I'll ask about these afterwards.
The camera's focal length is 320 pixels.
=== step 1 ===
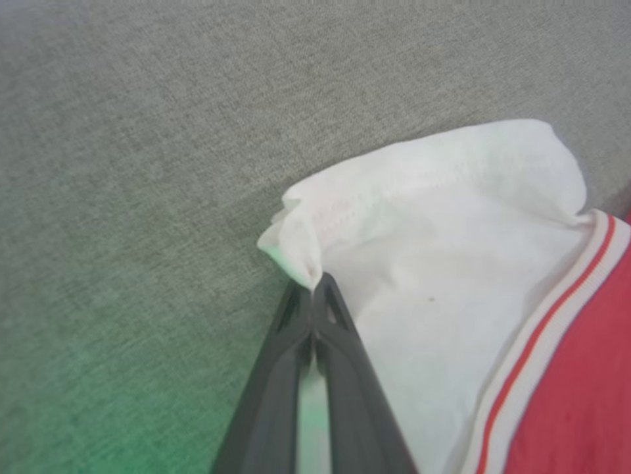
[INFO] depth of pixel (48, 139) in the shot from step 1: 9.2 centimeters.
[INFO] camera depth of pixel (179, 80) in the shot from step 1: 10.5 centimeters.
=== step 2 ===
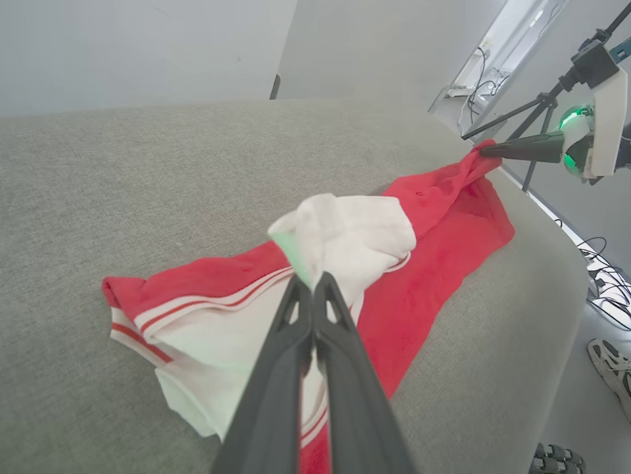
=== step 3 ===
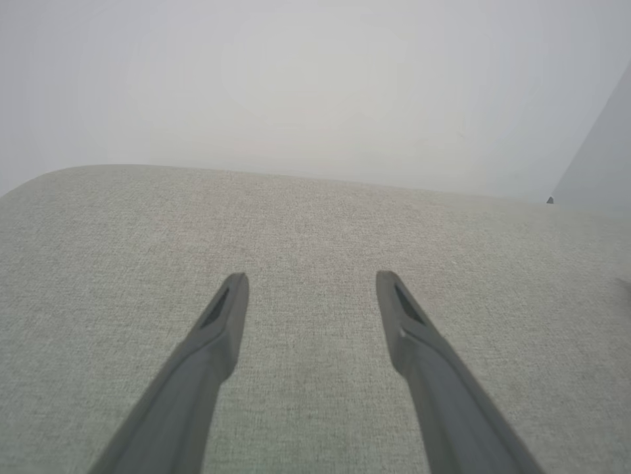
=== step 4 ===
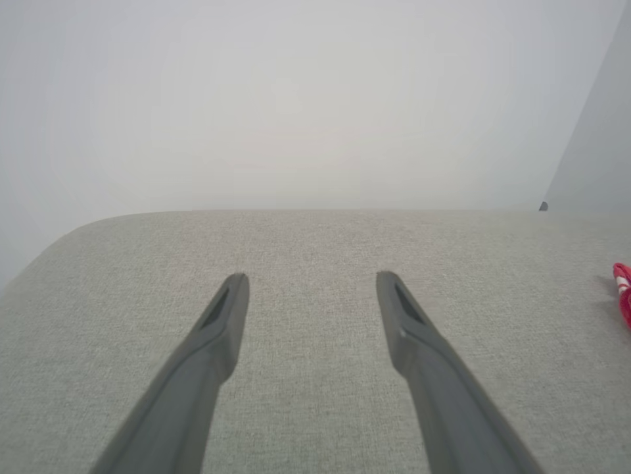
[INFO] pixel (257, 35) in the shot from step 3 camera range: 51.7 centimeters.
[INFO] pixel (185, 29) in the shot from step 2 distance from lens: 49.2 centimeters.
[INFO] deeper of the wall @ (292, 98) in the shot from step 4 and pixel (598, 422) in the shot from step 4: The wall @ (292, 98) in the shot from step 4.
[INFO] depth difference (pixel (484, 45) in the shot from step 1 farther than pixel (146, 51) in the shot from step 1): 4.1 centimeters.
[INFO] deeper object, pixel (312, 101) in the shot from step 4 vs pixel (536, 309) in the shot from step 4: Pixel (312, 101) in the shot from step 4.
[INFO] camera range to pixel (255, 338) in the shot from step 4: 25.9 centimeters.
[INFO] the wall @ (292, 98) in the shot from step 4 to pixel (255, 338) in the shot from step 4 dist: 48.2 centimeters.
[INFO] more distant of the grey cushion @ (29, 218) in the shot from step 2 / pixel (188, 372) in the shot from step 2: The grey cushion @ (29, 218) in the shot from step 2.
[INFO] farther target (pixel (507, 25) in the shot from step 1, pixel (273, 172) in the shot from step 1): Pixel (507, 25) in the shot from step 1.
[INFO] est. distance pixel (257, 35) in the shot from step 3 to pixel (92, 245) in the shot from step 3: 42.8 centimeters.
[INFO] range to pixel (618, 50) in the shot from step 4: 57.3 centimeters.
